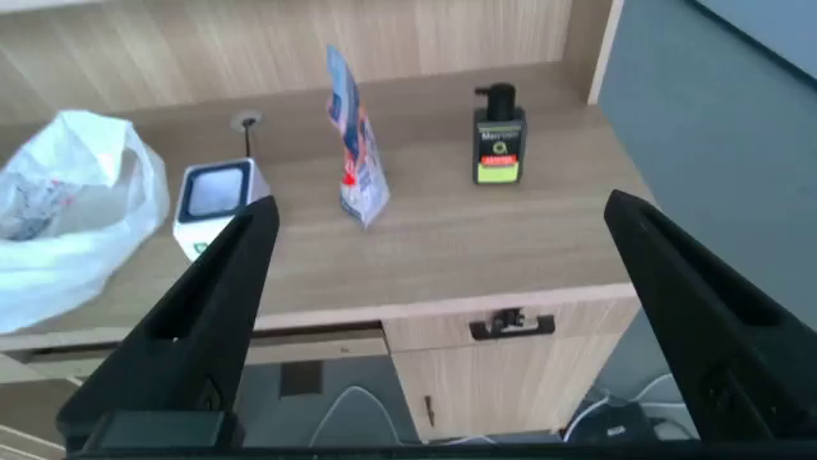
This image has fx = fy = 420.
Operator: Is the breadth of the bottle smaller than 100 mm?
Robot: Yes.
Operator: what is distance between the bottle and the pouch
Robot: The 3D distance between the bottle and the pouch comes to 179 mm.
